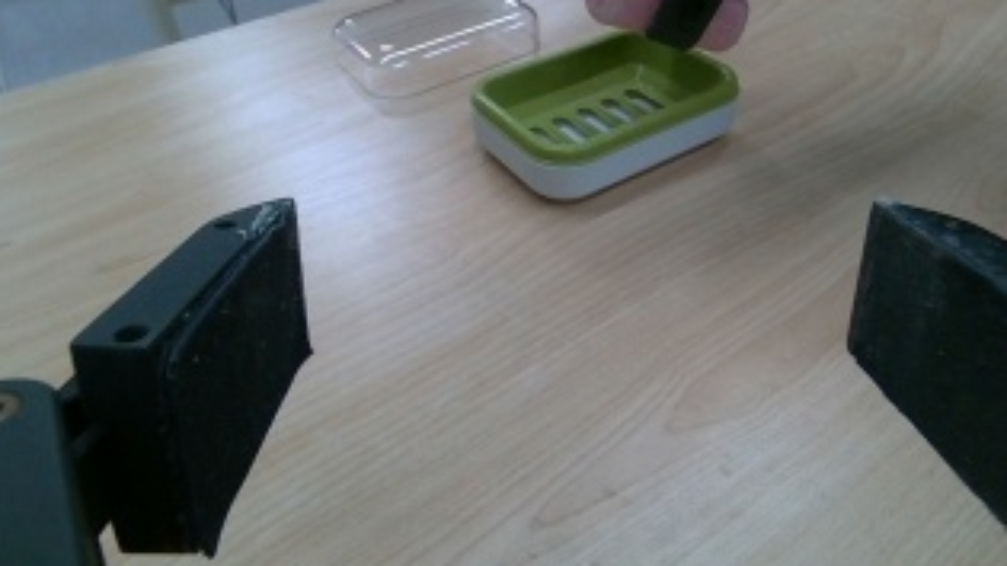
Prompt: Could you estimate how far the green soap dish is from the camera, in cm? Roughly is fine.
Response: Its depth is about 39 centimeters.

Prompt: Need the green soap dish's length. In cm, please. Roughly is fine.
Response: Around 13 centimeters long.

